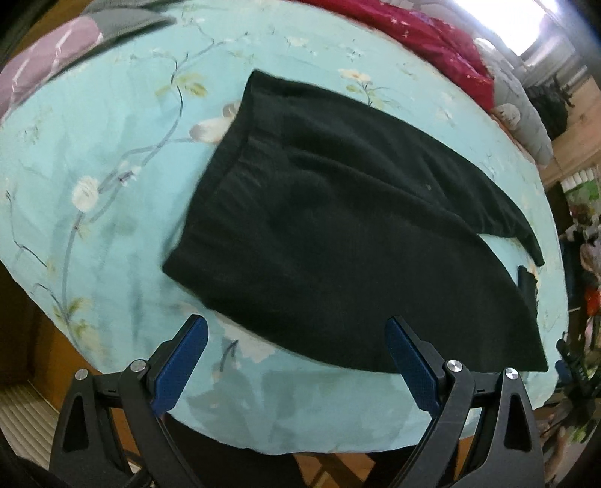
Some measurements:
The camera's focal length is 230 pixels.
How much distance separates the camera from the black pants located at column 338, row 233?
164 mm
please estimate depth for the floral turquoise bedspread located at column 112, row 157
142 mm
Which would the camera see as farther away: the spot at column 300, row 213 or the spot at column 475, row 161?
The spot at column 475, row 161
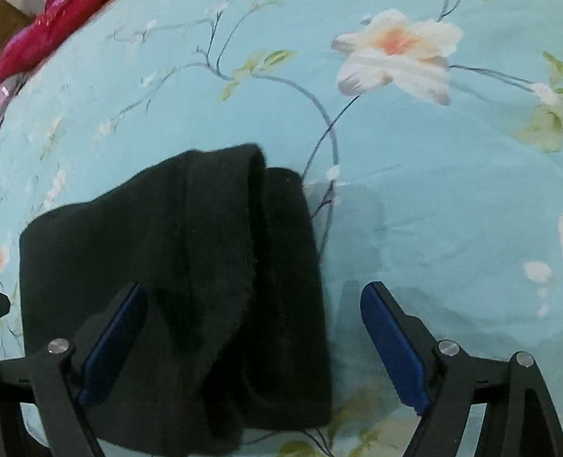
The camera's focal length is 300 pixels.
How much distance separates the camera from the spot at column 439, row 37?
163 mm
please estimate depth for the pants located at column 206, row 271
116 mm
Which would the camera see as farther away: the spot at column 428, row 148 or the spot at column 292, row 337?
The spot at column 428, row 148
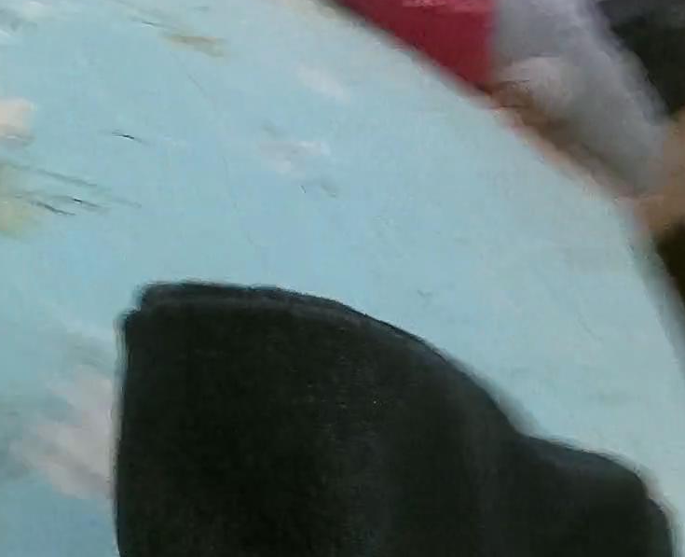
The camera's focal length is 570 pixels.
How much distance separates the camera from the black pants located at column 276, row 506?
101 mm
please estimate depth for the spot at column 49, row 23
356 mm
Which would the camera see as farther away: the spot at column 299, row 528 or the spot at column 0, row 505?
The spot at column 0, row 505
